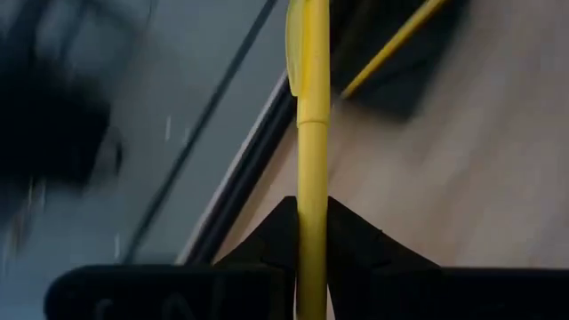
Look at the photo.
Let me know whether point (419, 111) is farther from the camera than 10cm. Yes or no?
yes

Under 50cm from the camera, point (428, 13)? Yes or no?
yes

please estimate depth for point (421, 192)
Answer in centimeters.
Somewhere near 22.3cm.

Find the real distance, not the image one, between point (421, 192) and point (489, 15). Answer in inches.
I'd say 6.2in.

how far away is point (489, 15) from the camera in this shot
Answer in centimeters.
The camera is 23.6cm from point (489, 15).

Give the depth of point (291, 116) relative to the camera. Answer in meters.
Estimated at 0.286m.

